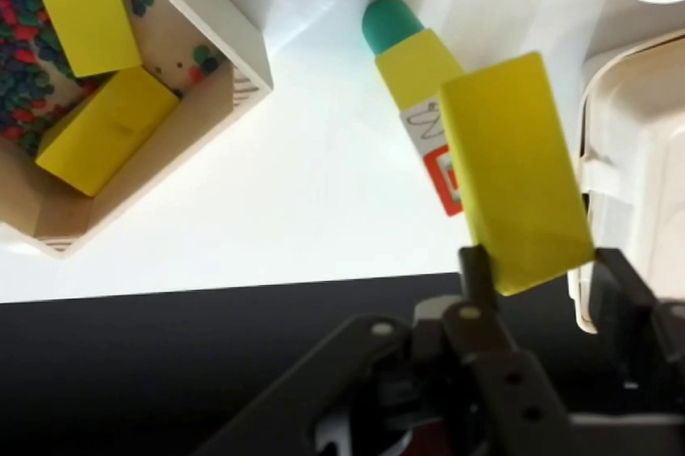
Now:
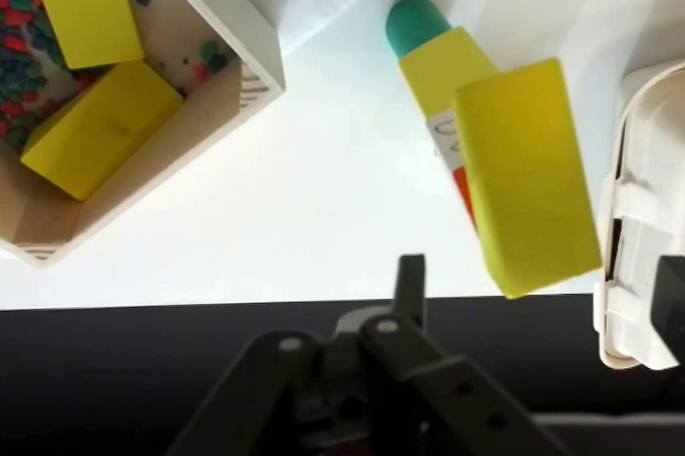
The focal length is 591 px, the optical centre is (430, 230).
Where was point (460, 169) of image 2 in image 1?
[431, 157]
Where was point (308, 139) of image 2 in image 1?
[295, 132]
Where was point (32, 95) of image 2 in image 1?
[41, 102]
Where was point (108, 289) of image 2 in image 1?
[117, 279]
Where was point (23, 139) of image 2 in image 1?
[35, 143]
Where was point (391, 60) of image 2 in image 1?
[368, 57]
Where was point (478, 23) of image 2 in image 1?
[447, 18]
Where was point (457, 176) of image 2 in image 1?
[427, 162]
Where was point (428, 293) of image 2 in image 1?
[414, 270]
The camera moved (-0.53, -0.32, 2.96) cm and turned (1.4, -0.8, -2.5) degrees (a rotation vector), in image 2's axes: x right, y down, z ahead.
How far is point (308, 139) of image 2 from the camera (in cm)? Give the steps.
Same point in image 1: (295, 132)
Lens distortion: small
Without the rotation = (295, 132) rotated by (-1.4, 0.8, 2.5) degrees = (308, 141)
Shift in y = 141 - 139 = 2 px, too small to triangulate
Depth ≈ 32.0 cm
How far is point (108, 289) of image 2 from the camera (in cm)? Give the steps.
Same point in image 1: (117, 279)
Lens distortion: small
Without the rotation = (117, 279) rotated by (-1.4, 0.8, 2.5) degrees = (125, 280)
Shift in x = 125 - 108 = 17 px
Pixels from centre = 125 - 430 = -305 px
Depth = (focal length * move right - pixels from centre * move ahead) / shift = (591 * (-0.53) - (-305) * 2.96) / 17 = (-313.23 - (-902.8)) / 17 = 589.57 / 17 = 34.7 cm
